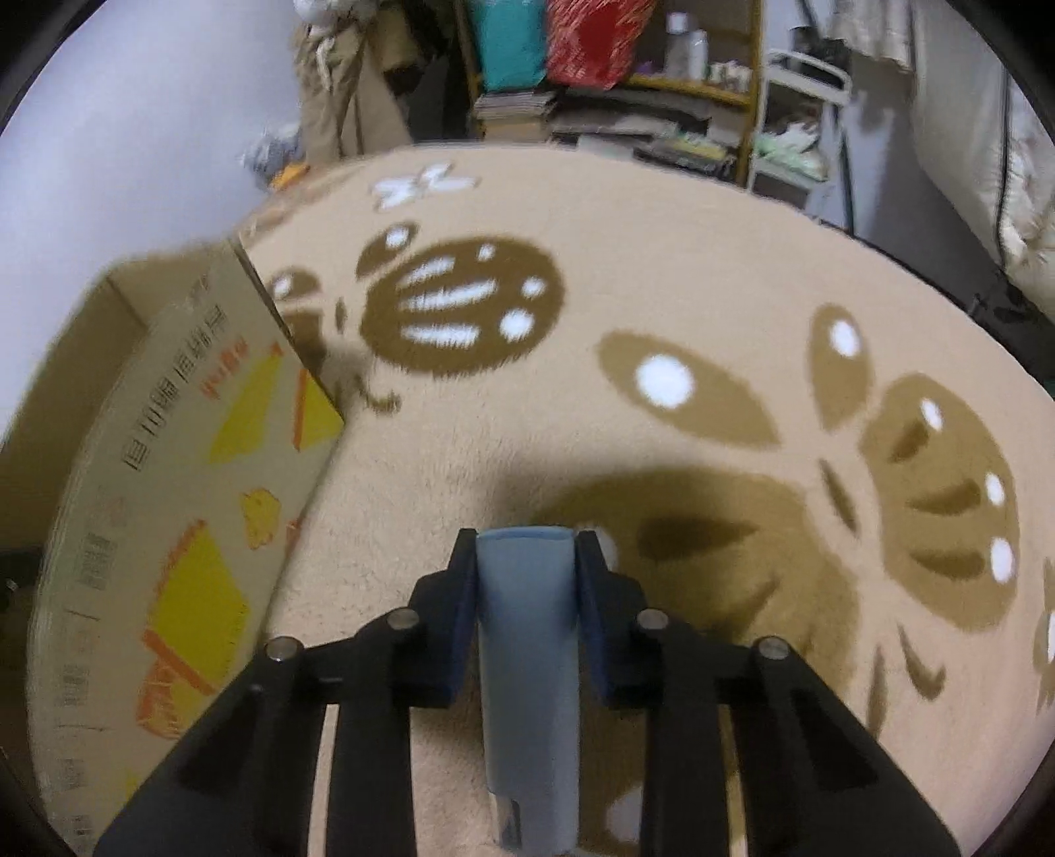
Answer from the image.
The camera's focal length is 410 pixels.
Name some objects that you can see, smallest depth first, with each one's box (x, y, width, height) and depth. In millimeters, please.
1. stack of books: [473, 90, 83, 52], 790 mm
2. cardboard box: [483, 118, 66, 24], 825 mm

